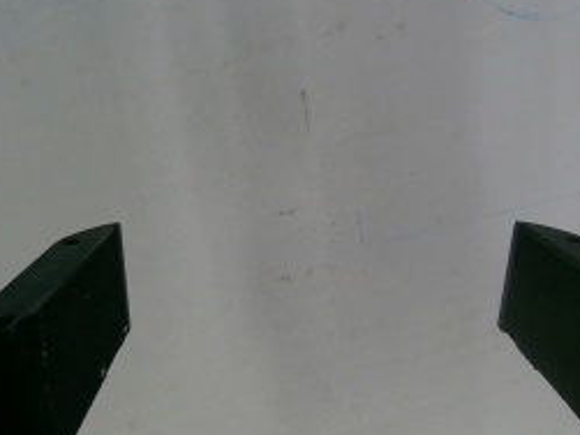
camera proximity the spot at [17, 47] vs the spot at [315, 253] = spot at [17, 47]
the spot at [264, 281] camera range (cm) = 20.0
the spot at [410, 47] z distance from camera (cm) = 18.6
